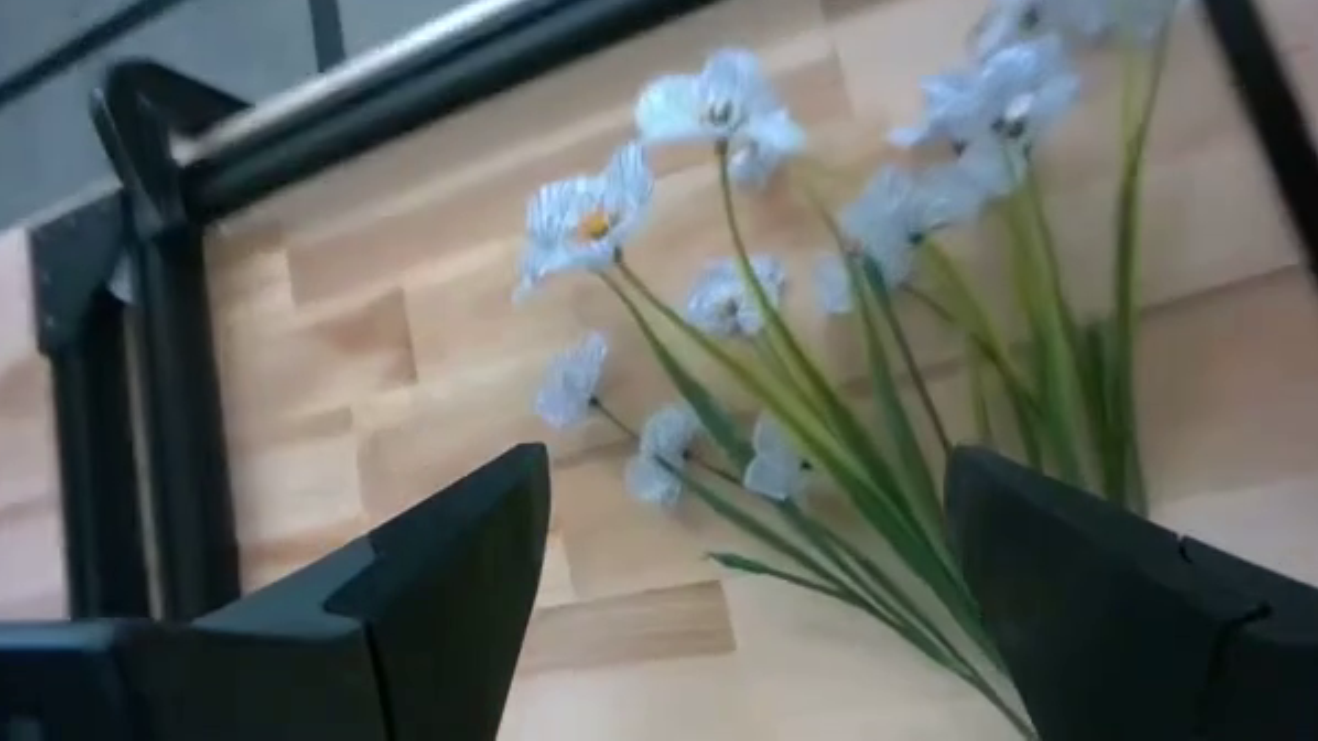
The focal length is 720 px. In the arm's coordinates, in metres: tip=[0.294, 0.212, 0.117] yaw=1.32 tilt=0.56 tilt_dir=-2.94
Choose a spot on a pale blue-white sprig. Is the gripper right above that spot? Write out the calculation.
Pale blue-white sprig: pixel (882, 384)
Where the gripper would land: (815, 468)
Offset right in the image ≈ 0.020 m
Offset up in the image ≈ 0.024 m
Image right, in the arm's axes = (cos(yaw), sin(yaw)) = (cos(1.32), sin(1.32)) = (0.248, 0.969)
Image up, in the arm's axes = (-sin(yaw), cos(yaw)) = (-0.969, 0.248)
Move = offset right · image right + offset up · image up = 0.020 · (0.248, 0.969) + 0.024 · (-0.969, 0.248) = (-0.018, 0.025) m
Goal = tip + move = (0.294, 0.212) + (-0.018, 0.025) = (0.276, 0.237) m
Distance to move = √((-0.018)² + 0.025²) = 0.031 m
Lined up (within 0.02 m)? 0.031 ≥ 0.02, so no
